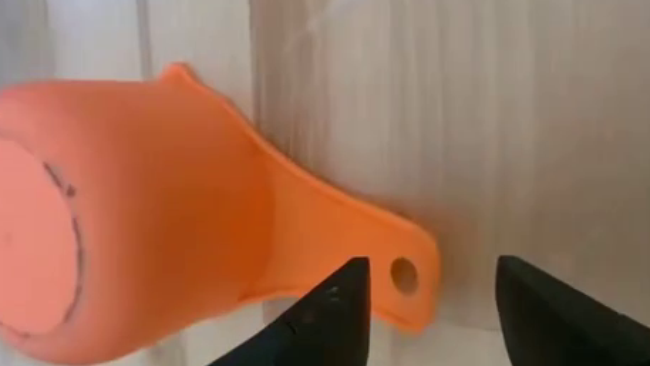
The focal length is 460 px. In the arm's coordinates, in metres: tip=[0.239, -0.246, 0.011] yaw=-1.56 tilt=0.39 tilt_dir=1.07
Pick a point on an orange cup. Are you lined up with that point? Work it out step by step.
Orange cup: pixel (135, 220)
Spot straight below the gripper: (456, 252)
Gap right in the image ~ -0.071 m
Gap up in the image ~ 0.013 m
Image right, in the arm's axes = (cos(yaw), sin(yaw)) = (cos(-1.56), sin(-1.56)) = (0.011, -1.000)
Image up, in the arm's axes = (-sin(yaw), cos(yaw)) = (1.000, 0.011)
Move = gap right * image right + gap up * image up = -0.071 * (0.011, -1.000) + 0.013 * (1.000, 0.011) = (0.012, 0.071) m
New position = tip + move = (0.239, -0.246) + (0.012, 0.071) = (0.251, -0.175) m
Distance to move = sqrt(0.012**2 + 0.071**2) = 0.072 m
Lined up (within 0.02 m)? 0.072 >= 0.02, so no
